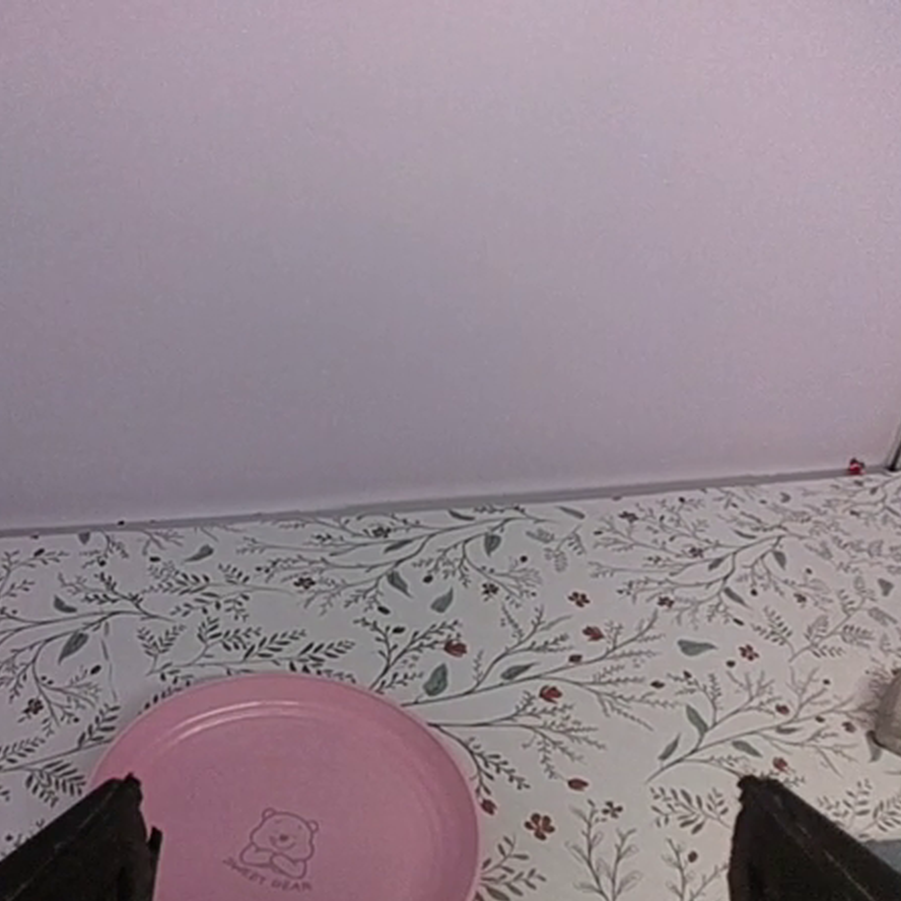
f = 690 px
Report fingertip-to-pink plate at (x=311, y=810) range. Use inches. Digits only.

10.7

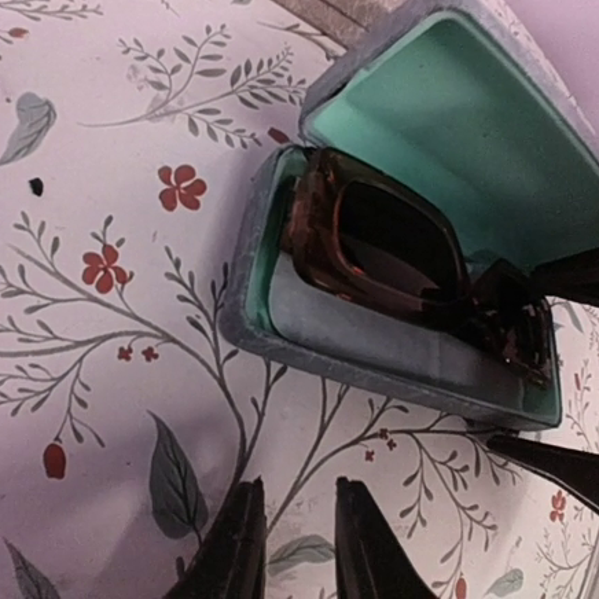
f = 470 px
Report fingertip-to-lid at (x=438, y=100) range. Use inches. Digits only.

4.4

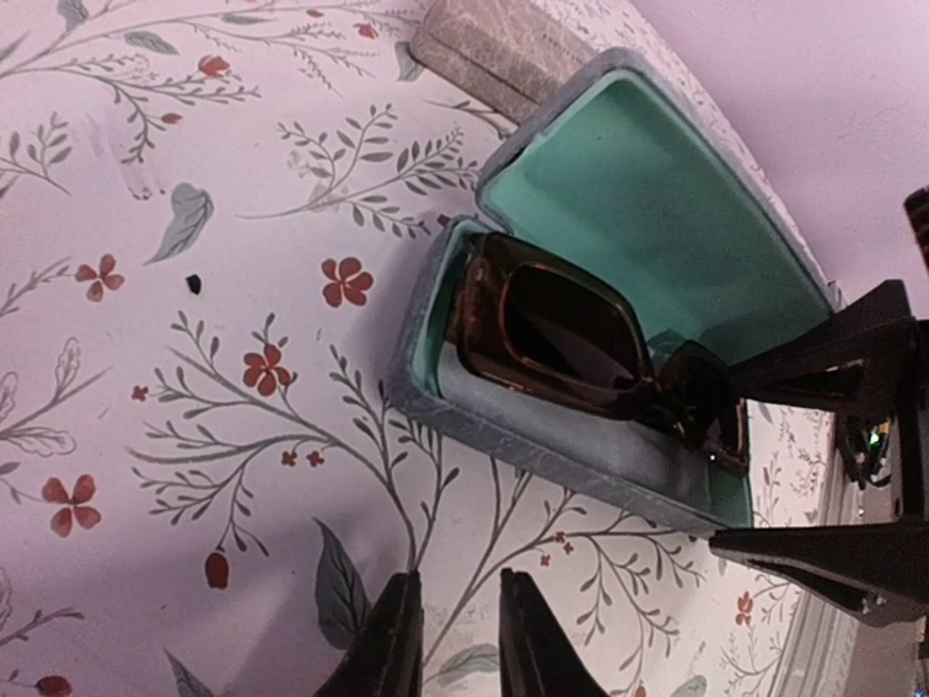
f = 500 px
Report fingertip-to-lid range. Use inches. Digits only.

4.6

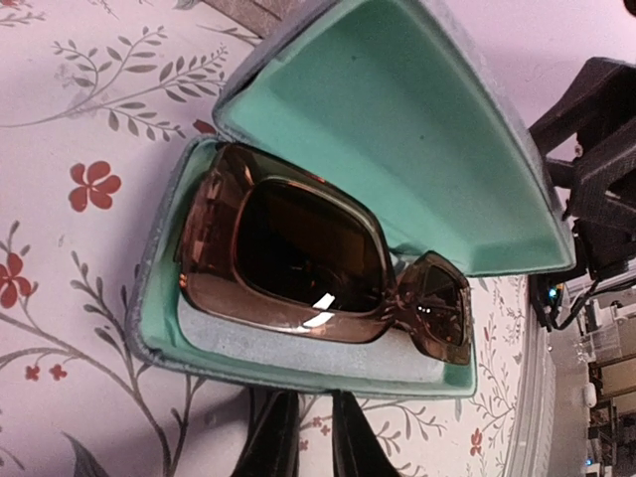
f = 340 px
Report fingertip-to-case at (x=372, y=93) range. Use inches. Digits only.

3.6

